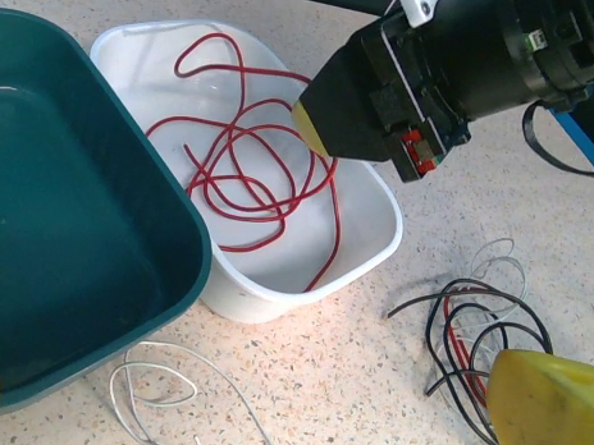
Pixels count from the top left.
If the image centre were the origin and the x-axis pointed right, would the teal bin located at x=4, y=212's x value be negative or positive? negative
If a crop mistakenly cut the part of the white bin located at x=146, y=45 out of the photo, which half was removed, right or left? left
If I flick the teal bin located at x=4, y=212 sideways toward whichever left-or-right border of the image is closest, does it go right or left? left
